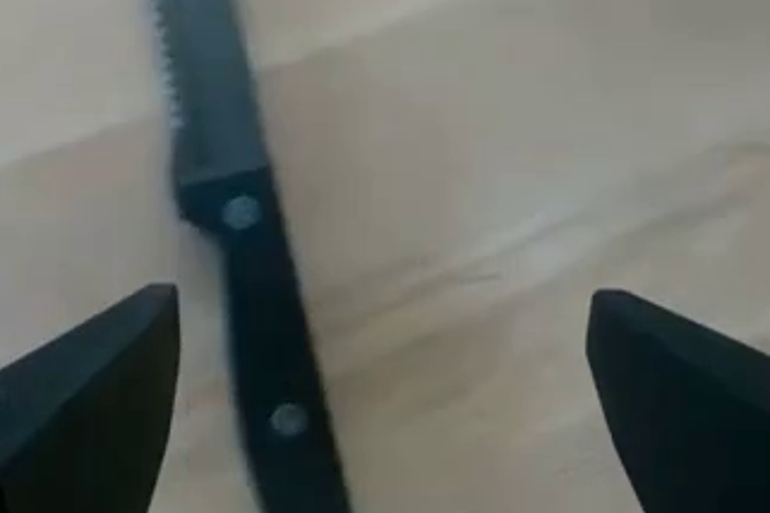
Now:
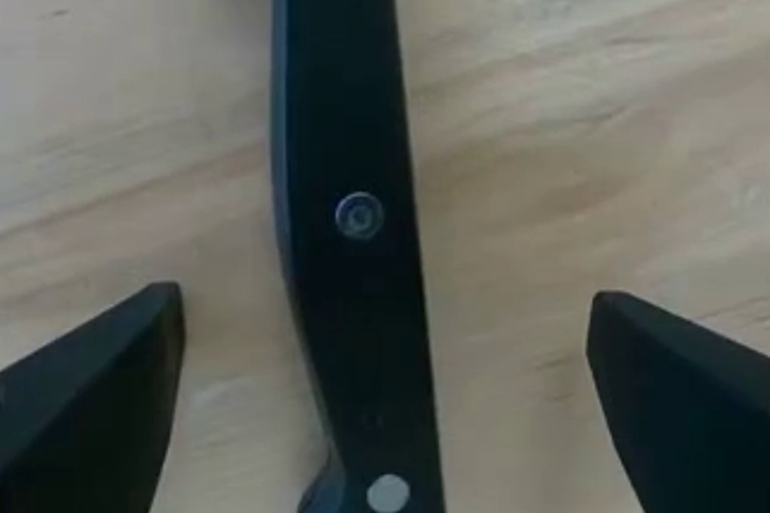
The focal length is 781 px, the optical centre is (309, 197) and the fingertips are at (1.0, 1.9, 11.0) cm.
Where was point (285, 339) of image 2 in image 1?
out of view
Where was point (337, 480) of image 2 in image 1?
out of view
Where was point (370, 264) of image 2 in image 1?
[302, 453]
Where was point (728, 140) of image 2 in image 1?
[551, 340]
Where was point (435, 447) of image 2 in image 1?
out of view
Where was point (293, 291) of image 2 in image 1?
[253, 479]
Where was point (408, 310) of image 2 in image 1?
[334, 486]
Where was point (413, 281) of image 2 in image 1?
[334, 467]
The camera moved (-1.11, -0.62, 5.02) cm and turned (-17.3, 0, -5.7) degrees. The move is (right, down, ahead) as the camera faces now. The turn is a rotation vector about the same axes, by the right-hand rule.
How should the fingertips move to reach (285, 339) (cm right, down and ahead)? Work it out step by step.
Match in image 1: out of view, so can't triangulate
Depth by eye ≈ 10.8 cm
Right of the camera = (x − centre x) × depth / focal length = (285 − 309) × 10.8 / 781 = -0.3 cm
Down from the camera = (y − centre y) × depth / focal length = (339 − 197) × 10.8 / 781 = 2.0 cm
From the fingertips = (right, down, depth) − fingertips = (-0.3, 2.0, 10.8) − (1.0, 1.9, 11.0) = (-1.3, 0.1, -0.2) cm
Between the fingers? yes
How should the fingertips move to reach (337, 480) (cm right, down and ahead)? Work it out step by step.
Match in image 1: out of view, so can't triangulate
Depth by eye ≈ 10.2 cm
Right of the camera = (x − centre x) × depth / focal length = (337 − 309) × 10.2 / 781 = 0.4 cm
Down from the camera = (y − centre y) × depth / focal length = (480 − 197) × 10.2 / 781 = 3.7 cm
From the fingertips = (right, down, depth) − fingertips = (0.4, 3.7, 10.2) − (1.0, 1.9, 11.0) = (-0.6, 1.8, -0.8) cm
Between the fingers? maybe
